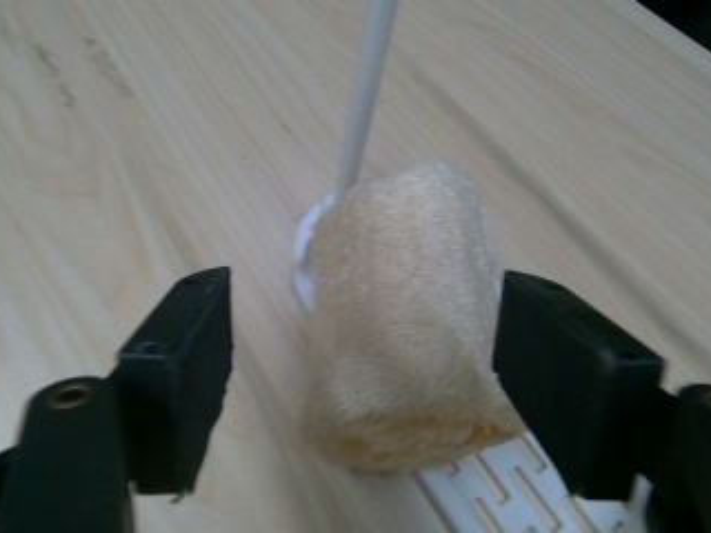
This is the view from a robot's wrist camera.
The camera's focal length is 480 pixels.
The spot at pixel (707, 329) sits 21.9cm from the camera.
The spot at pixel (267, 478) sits 16.0cm from the camera.
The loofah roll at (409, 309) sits 13.8cm from the camera.
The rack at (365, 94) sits 15.2cm from the camera.
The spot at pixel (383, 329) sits 13.7cm from the camera.
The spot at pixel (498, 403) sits 13.3cm from the camera.
